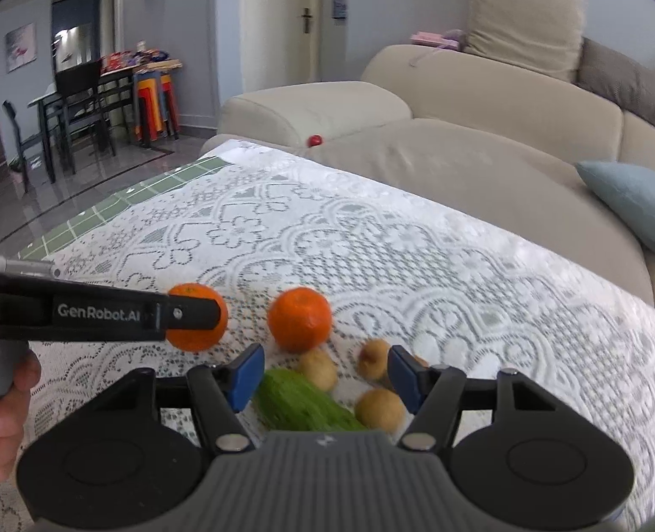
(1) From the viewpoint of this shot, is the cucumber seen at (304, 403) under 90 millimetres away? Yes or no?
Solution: no
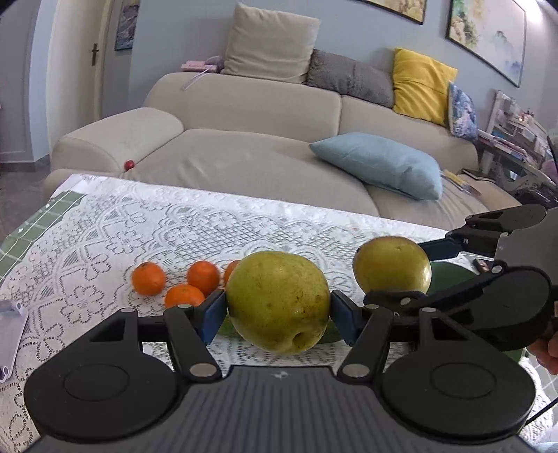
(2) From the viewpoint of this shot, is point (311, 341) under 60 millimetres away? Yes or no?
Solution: no
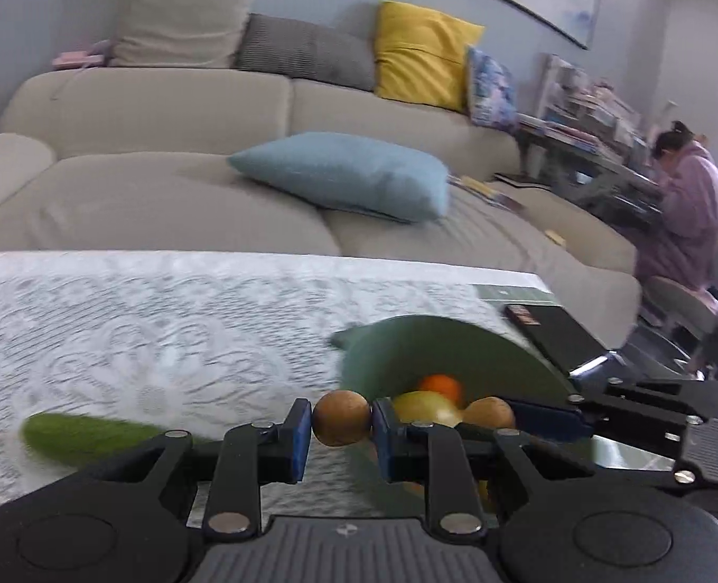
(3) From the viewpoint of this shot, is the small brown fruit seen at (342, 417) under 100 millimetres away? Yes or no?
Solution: no
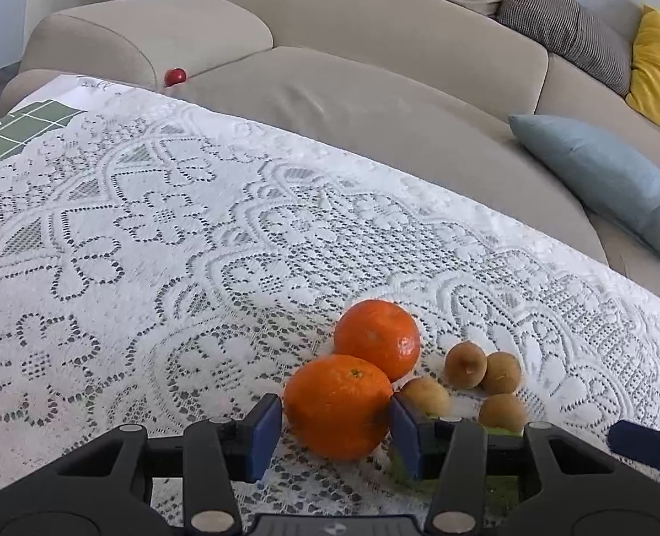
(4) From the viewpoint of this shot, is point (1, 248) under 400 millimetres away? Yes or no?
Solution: yes
